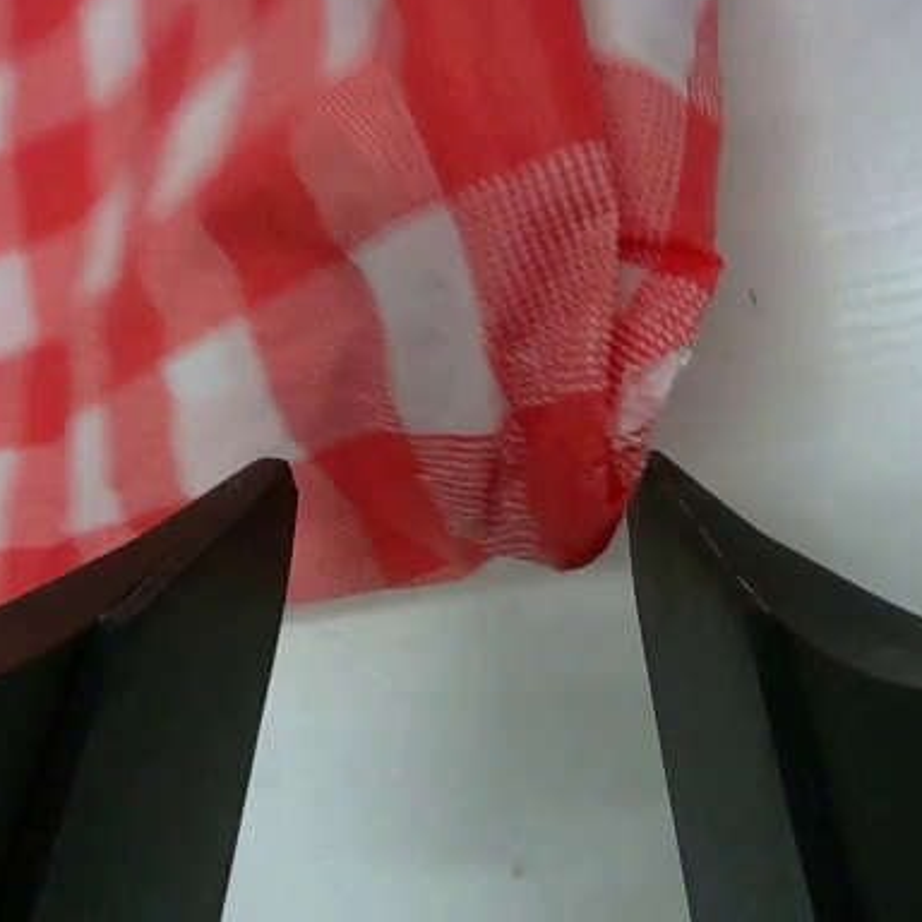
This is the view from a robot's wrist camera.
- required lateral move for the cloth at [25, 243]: Left.
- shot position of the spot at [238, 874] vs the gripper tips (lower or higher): Lower.
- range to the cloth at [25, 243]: 26.5 centimetres.
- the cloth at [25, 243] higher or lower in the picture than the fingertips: Higher.
